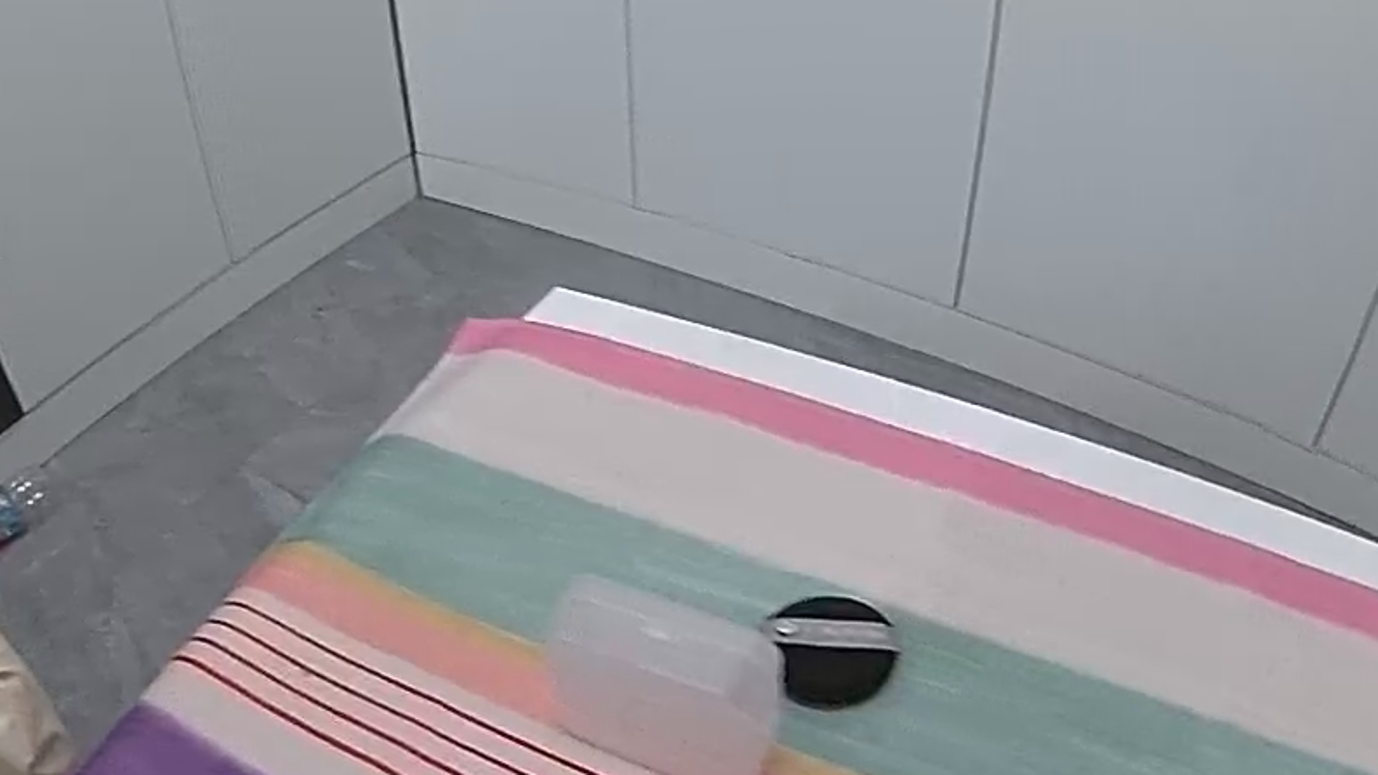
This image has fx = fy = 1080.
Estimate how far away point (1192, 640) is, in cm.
43.6
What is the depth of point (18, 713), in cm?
38.7
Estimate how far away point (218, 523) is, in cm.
114.9
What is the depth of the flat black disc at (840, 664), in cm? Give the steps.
True size ≈ 4.9 cm
Edges: (819, 596), (854, 708)
Size in pixels = √((854 - 819)² + (708 - 596)²) = 117 px
Distance from the camera = focal length × true size / size in pixels = 1080 × 4.9 / 117 = 45.2 cm
